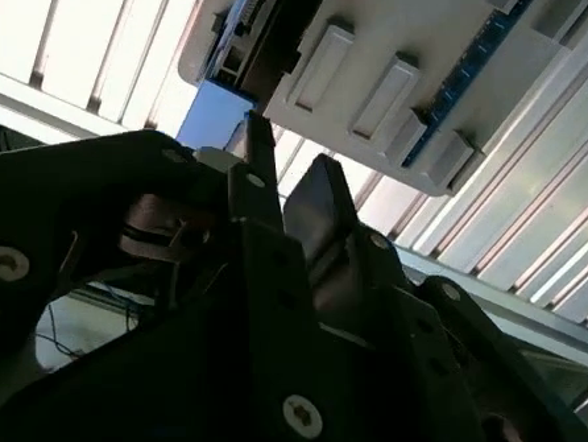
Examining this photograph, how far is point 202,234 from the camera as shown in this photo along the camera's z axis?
0.361ft

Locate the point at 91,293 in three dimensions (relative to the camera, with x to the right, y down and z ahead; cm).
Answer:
(-53.0, 19.0, 133.0)

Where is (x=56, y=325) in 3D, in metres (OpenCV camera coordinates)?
(-0.634, 0.279, 1.347)

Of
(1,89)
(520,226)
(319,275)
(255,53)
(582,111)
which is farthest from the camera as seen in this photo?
(520,226)

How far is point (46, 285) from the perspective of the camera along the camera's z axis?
6.9 centimetres

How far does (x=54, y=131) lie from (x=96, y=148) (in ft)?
0.921

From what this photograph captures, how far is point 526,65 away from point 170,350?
0.327m

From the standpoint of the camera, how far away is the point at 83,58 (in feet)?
1.051

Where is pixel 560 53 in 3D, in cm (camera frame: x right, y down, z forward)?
(16.7, -10.5, 33.6)

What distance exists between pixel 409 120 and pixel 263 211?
25.3cm

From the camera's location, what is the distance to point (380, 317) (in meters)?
0.099

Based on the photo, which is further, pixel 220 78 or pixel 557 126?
pixel 557 126

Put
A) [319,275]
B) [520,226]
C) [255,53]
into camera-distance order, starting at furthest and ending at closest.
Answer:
1. [520,226]
2. [255,53]
3. [319,275]

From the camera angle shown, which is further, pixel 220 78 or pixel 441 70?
pixel 441 70

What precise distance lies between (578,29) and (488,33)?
0.047 meters

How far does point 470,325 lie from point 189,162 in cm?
6.9

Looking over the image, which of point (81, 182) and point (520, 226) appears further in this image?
point (520, 226)

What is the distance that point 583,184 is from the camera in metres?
0.391

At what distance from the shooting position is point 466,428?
3.07 inches

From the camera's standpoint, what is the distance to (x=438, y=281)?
125 mm

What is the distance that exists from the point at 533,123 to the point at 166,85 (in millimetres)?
246

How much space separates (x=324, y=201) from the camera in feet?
0.450

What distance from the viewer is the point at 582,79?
1.138 ft
